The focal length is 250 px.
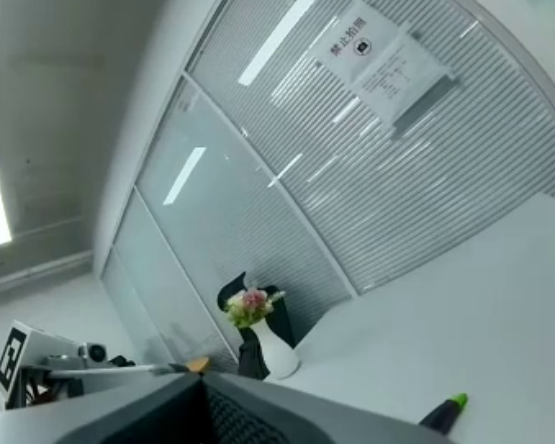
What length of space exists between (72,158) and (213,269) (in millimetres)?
2604

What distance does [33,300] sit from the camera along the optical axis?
8.027ft

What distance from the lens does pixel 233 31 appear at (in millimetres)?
1274

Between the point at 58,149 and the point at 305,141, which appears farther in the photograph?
the point at 58,149

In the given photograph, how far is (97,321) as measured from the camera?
9.552ft

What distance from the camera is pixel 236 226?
1565mm

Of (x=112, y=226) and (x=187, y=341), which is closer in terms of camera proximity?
(x=187, y=341)

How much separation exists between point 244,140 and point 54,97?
2.343 meters

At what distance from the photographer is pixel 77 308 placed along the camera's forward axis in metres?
2.826

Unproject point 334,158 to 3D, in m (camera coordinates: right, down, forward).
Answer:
(0.268, -0.294, 1.177)

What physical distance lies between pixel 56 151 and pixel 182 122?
2143 millimetres

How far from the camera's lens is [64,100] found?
1.964m

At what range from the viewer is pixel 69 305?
109.09 inches

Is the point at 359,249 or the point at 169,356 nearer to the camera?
the point at 359,249

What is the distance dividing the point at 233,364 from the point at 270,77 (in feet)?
6.792

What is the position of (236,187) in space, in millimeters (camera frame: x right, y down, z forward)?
(-243, -213, 1502)

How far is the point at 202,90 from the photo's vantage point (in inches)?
57.80

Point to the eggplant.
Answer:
[442,412]
